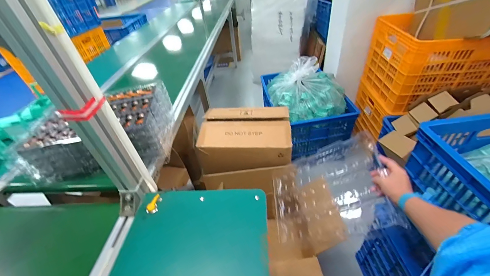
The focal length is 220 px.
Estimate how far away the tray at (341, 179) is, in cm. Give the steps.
Edges: (275, 206), (382, 165)
Physical size: about 37.2 cm
Apparent size = sqrt((382 - 275)^2 + (206 - 165)^2) = 115 px
Distance = focal length * physical size / apparent size = 220 * 37.2 / 115 = 71.2 cm
